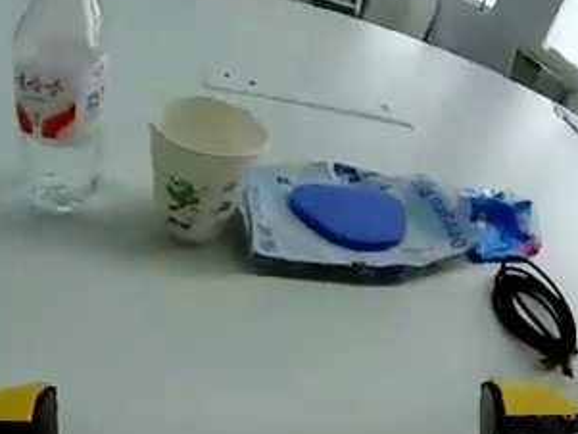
When the thin white strip is spotted before the small blue packet at (500, 219) during a straight side-to-side glance across the photo, toward which side, left or right, is the glance moving? -> Right
If the paper cup is tapped gently on its left side as the camera sees it, so it shifts a bit, are the small blue packet at (500, 219) and the paper cup further apart or closer together afterwards? -> Closer together
If the image were flipped left-to-right, on which side of the thin white strip would the paper cup be, left or right? -> Right
Under the rule 'ignore the paper cup unless it is the farther of it and the small blue packet at (500, 219) from the lens', is the paper cup ignored? -> Yes
With a gradient filter shading the upper part of the frame, which of the paper cup or the thin white strip receives heavier shading? -> The thin white strip
